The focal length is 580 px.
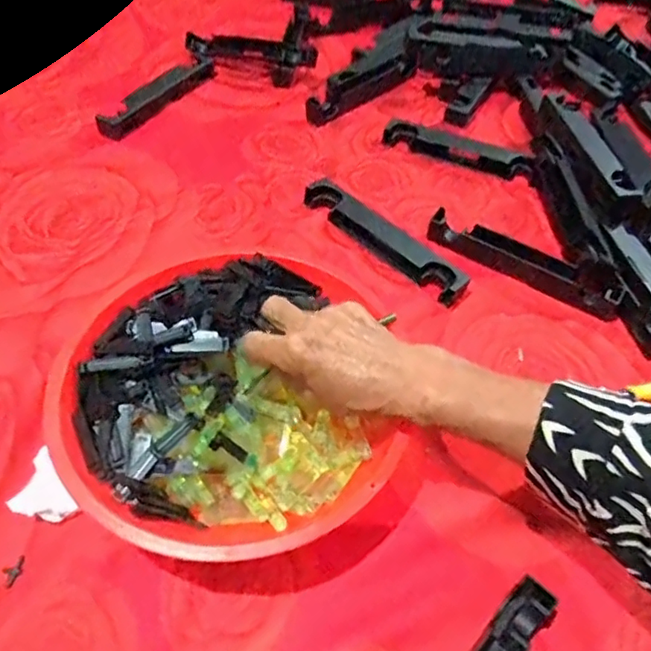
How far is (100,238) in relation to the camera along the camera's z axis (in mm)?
591

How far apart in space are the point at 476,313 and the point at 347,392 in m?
0.236

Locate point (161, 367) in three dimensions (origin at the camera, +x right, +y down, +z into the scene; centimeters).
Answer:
(-11.9, 3.1, 41.9)

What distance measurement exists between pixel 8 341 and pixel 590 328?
53.3cm

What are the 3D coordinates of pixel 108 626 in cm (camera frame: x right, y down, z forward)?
(-13.9, 19.3, 37.1)

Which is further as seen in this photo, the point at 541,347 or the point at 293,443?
the point at 541,347

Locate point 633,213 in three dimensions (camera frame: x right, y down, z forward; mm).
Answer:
(327, -119, 615)

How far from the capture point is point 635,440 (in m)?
0.319

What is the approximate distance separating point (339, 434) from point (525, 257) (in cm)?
28.2

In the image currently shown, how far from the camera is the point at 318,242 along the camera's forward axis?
1.932 feet

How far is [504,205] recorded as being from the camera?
26.39 inches

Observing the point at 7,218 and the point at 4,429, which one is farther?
the point at 7,218

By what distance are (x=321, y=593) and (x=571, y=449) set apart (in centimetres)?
18.6

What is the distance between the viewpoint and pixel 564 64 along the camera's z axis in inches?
31.47

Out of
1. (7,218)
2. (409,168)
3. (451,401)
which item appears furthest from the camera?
(409,168)

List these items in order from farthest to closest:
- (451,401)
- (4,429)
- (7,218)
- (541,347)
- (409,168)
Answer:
(409,168) > (7,218) > (541,347) > (4,429) > (451,401)

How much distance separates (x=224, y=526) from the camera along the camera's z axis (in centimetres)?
38.7

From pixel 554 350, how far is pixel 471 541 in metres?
0.207

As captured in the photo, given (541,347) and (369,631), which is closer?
(369,631)

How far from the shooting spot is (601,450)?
324 millimetres

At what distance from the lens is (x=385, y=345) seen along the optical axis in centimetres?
37.8

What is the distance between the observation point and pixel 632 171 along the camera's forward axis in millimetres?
644

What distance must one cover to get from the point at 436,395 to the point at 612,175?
43.1 centimetres
